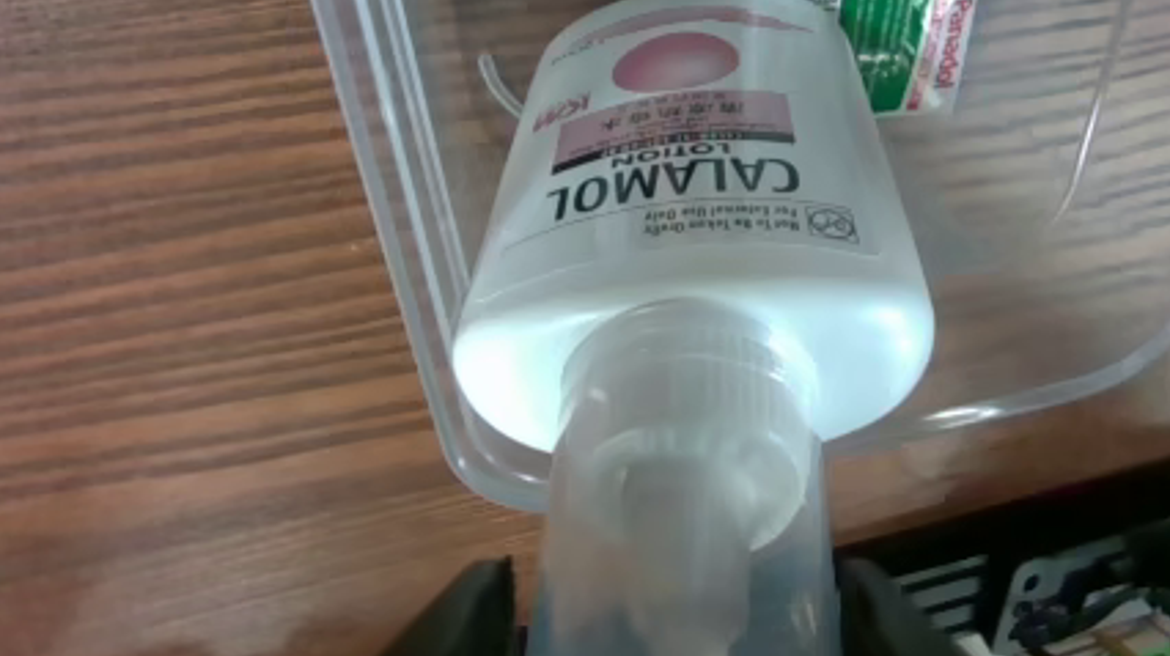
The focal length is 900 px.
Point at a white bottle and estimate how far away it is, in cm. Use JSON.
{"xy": [696, 328], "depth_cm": 10.1}
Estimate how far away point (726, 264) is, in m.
0.104
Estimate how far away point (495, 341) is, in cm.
10.9
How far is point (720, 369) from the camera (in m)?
0.098
